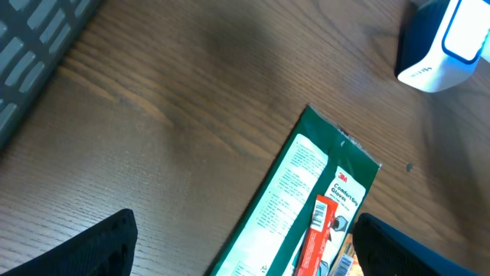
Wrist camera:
Q: For the hand to aim right at the grey basket @ (41, 23), up or down according to its camera? Answer in a sentence.
A: In my own camera frame, to point at the grey basket @ (41, 23) I have to go up.
Q: For the hand to aim right at the white scanner @ (446, 33), up or down according to its camera? Answer in a sentence.
A: In my own camera frame, to point at the white scanner @ (446, 33) I have to go up.
Q: What is the forward (approach-axis) distance from the jaw tips to the green packet @ (324, 165)? (in cm) Answer in a sentence.
A: The approach depth from the fingertips to the green packet @ (324, 165) is about 19.5cm.
Q: Is the grey basket @ (41, 23) located at the right of the gripper, in this picture? Write 1 for yes and 0 for no.
A: 0
